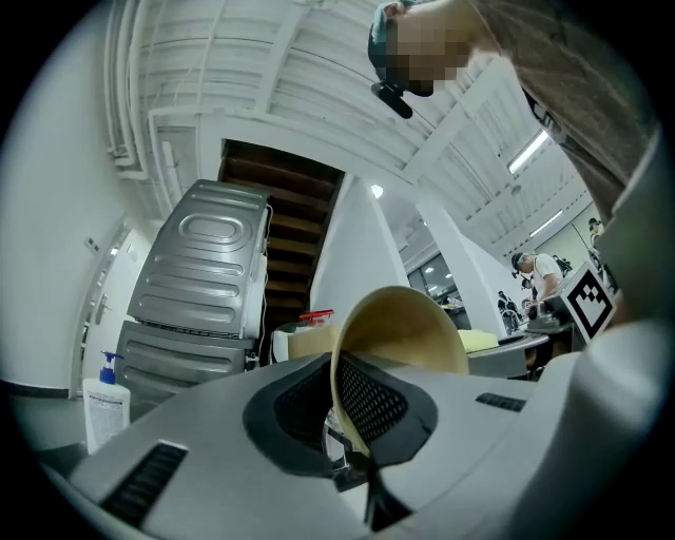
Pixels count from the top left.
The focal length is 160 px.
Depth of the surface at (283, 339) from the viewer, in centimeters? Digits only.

114.3

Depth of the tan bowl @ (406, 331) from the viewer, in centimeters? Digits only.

13.8

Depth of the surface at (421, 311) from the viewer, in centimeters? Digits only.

13.3

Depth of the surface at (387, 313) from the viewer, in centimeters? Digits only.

13.5

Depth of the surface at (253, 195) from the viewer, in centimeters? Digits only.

80.0

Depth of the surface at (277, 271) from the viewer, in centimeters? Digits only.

179.5

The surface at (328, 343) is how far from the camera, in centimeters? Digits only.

38.6

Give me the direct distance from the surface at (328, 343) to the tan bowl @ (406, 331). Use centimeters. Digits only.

29.4

